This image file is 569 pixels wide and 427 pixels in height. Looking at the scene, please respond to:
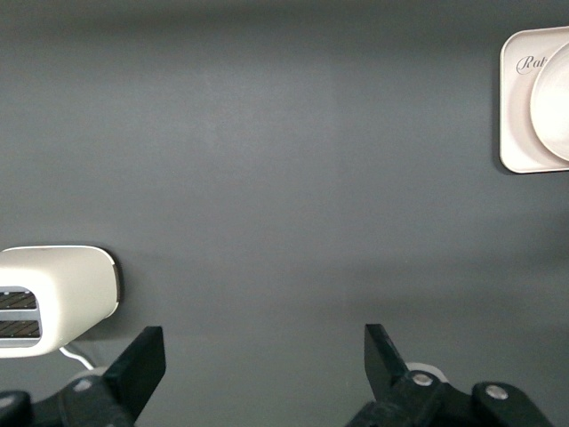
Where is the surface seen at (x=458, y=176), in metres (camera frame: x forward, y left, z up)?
(0.576, -0.287, 0.068)

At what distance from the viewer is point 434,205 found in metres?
0.584

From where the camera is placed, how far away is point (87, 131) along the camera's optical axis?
1.971 ft

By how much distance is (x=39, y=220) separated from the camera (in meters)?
0.624

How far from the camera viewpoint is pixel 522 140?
1.843 ft

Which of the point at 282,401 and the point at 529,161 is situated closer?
the point at 529,161

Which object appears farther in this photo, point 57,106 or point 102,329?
point 102,329

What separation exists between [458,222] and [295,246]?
281mm

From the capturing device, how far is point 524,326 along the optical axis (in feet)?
1.961

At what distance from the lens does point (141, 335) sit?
0.143m

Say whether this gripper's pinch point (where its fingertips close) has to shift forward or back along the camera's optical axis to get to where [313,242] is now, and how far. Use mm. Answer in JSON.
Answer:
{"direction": "forward", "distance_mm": 438}

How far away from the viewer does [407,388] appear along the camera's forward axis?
10.3 centimetres

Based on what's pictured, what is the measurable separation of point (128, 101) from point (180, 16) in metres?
0.167

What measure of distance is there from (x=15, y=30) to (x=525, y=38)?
845 mm

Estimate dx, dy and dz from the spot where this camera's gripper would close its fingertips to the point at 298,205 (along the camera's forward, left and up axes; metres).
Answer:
(0.432, -0.029, 0.083)

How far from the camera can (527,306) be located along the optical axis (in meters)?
0.594

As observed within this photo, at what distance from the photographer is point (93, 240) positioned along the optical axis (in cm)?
62.3

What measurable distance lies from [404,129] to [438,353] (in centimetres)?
39.9

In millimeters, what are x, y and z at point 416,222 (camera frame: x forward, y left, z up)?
(589, -221, -9)

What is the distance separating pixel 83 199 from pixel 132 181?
0.329ft

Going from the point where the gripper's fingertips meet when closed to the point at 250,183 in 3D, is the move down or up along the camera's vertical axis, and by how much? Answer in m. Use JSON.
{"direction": "up", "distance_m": 0.120}

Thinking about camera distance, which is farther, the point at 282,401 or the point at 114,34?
the point at 282,401

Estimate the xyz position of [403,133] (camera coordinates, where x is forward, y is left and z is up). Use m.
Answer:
(0.573, -0.193, 0.139)

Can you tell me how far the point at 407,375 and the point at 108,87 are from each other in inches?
25.66

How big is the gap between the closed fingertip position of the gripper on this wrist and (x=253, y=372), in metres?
0.524
